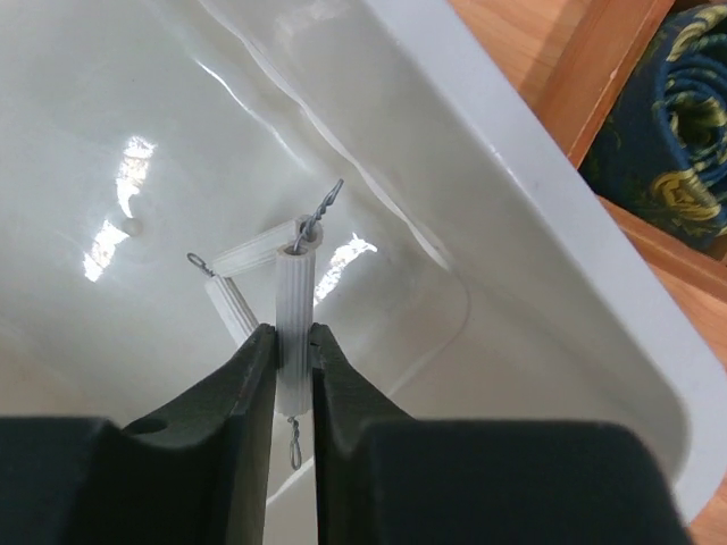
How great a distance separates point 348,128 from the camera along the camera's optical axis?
216 millimetres

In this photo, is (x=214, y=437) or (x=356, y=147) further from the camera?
(x=356, y=147)

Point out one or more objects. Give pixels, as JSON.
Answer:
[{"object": "rolled blue-and-yellow patterned band", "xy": [711, 114]}]

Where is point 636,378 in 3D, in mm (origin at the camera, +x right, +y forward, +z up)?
(66, 126, -26)

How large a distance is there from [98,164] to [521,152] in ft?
0.600

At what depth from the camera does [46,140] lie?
0.652ft

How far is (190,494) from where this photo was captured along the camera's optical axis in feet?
0.168

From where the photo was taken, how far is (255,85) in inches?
8.28

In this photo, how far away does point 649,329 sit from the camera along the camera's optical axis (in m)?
0.114

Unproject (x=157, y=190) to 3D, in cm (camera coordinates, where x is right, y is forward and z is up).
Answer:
(-9.4, 21.3, 3.8)

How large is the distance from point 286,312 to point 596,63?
169 mm

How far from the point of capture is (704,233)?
0.681 feet

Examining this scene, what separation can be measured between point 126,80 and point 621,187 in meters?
0.210

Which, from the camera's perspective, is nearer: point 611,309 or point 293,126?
point 611,309

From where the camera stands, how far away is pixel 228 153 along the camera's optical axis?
0.707 ft

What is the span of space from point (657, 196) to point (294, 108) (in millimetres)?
150

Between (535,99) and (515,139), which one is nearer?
(515,139)

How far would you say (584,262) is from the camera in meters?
0.110
